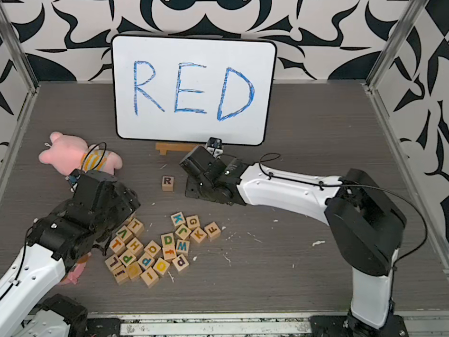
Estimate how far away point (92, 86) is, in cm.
124.8
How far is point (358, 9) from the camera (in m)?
1.06
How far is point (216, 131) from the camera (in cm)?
98.7
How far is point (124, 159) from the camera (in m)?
1.03
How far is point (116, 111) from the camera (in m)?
0.99
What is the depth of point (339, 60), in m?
1.21
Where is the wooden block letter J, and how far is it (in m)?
(182, 232), 0.876 m
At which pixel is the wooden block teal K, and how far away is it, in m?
(178, 218), 0.899 m
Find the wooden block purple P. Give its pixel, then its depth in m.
(180, 262), 0.830 m
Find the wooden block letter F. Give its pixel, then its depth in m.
(212, 229), 0.878 m
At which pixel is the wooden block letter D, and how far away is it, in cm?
(168, 240), 86.2 cm
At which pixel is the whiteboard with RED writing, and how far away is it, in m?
(167, 88), 0.955 m
